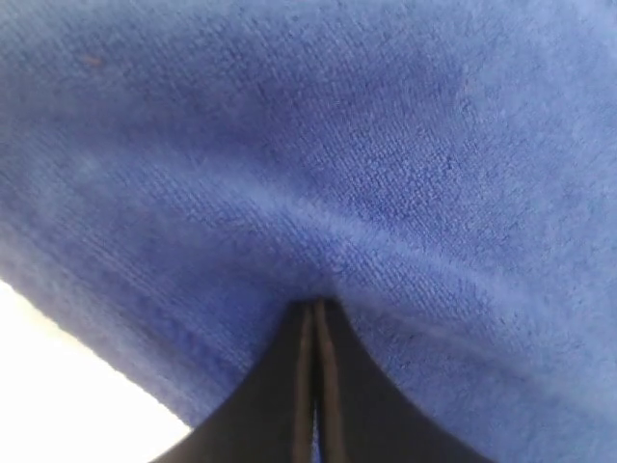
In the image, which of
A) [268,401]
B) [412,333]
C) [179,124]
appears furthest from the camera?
[412,333]

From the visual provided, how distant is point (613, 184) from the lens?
13.8 centimetres

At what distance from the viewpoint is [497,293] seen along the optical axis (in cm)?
12.6

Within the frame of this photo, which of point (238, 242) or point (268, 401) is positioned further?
point (238, 242)

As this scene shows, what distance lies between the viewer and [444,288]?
0.12m

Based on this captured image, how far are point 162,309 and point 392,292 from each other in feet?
0.17

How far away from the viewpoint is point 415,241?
0.384 feet

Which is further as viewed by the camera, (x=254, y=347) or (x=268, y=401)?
(x=254, y=347)

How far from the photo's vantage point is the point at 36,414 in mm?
118

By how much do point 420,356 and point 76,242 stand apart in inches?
3.44

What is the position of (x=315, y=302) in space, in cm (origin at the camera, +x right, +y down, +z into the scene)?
(0.2, 2.2, 11.2)

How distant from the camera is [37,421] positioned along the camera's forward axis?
0.388 feet

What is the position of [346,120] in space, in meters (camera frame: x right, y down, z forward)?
(0.009, -0.021, 0.109)

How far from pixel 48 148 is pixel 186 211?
0.03 metres

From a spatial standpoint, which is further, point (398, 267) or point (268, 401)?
point (398, 267)

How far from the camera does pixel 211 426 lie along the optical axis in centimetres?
6.7

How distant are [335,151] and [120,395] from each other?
0.08 meters

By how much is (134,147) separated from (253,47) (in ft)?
0.10

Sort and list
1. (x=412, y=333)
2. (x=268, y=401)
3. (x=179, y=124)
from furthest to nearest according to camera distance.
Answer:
(x=412, y=333), (x=179, y=124), (x=268, y=401)

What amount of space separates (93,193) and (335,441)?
0.07 meters

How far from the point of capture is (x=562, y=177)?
0.429 ft

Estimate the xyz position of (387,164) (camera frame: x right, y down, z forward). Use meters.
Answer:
(0.019, -0.011, 0.113)

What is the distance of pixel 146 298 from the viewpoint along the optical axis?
0.328 ft
